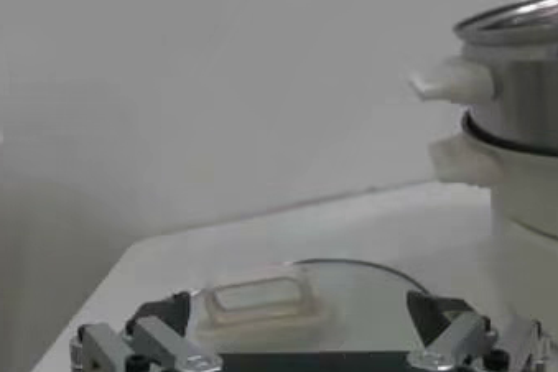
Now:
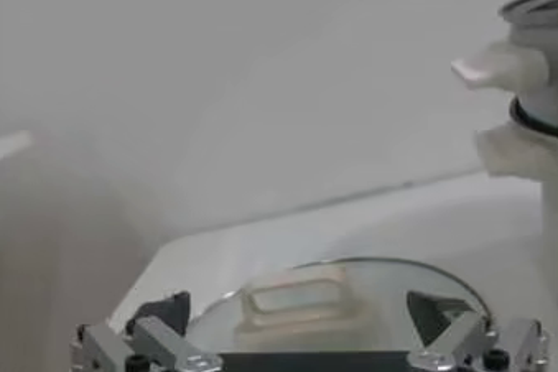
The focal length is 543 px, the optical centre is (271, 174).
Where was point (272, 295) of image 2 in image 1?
[235, 293]
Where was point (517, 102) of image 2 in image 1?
[468, 114]
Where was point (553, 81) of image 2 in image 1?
[498, 96]
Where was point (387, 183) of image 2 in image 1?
[352, 188]
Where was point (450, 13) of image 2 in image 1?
[415, 26]
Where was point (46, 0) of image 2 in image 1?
out of view
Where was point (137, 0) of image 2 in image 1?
[111, 2]
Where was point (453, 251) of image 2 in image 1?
[411, 253]
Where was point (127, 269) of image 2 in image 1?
[95, 268]
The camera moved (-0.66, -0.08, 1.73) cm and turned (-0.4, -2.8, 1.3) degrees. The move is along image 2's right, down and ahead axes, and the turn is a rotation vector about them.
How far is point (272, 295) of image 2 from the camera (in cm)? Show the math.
Match in image 1: (235, 293)
Lens distortion: small
Without the rotation = (235, 293) rotated by (0.4, 2.8, -1.3) degrees = (264, 289)
Shift in x = 264 - 272 = -8 px, too small to triangulate
Estimated depth ≈ 43.5 cm
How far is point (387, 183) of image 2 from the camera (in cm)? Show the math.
Match in image 1: (352, 188)
Lens distortion: small
Without the rotation = (352, 188) rotated by (0.4, 2.8, -1.3) degrees = (380, 182)
Shift in x = 380 - 387 = -7 px, too small to triangulate
Estimated depth ≈ 72.6 cm
